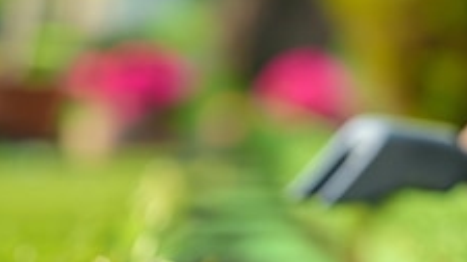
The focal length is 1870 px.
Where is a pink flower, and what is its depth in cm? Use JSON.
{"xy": [131, 80], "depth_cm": 379.1}
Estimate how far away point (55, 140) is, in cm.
405.5
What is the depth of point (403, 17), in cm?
260.5
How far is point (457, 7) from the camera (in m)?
2.554
